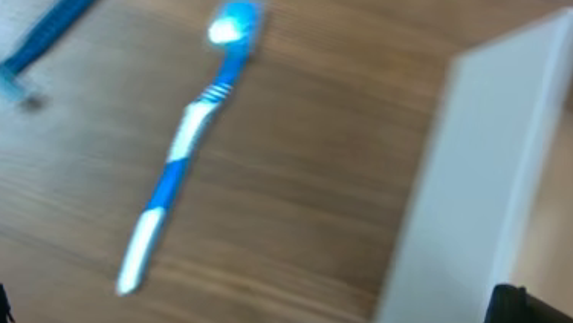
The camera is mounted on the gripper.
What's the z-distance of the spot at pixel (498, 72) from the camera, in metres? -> 0.278m.
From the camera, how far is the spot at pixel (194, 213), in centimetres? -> 29.4cm.
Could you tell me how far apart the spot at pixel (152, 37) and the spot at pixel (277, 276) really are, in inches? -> 6.4in.
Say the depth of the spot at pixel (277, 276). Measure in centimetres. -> 30.3cm.
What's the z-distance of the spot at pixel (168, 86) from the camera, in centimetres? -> 29.4cm.
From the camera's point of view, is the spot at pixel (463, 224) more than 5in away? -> Yes.
